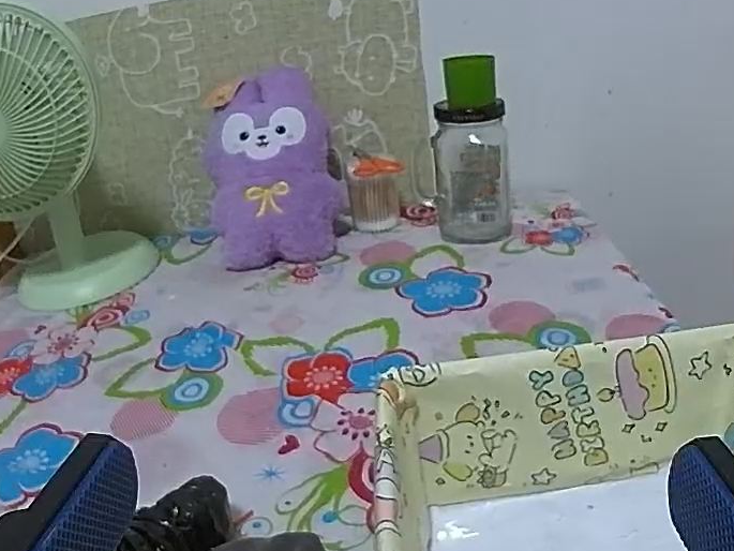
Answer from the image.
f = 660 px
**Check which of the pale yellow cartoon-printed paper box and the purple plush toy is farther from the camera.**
the purple plush toy

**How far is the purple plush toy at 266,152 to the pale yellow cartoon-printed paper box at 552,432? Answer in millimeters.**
~455 millimeters

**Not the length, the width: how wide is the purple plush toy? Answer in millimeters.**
Looks like 124 millimeters.

